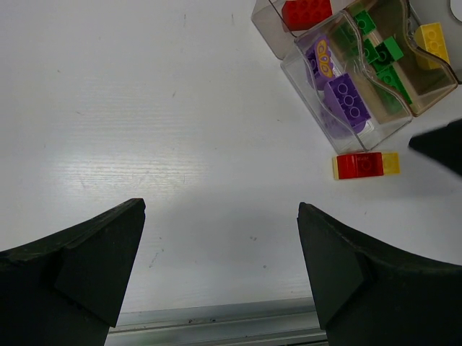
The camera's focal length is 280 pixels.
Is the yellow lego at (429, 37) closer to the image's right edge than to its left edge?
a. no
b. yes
b.
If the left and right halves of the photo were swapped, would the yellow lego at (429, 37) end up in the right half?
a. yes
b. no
b.
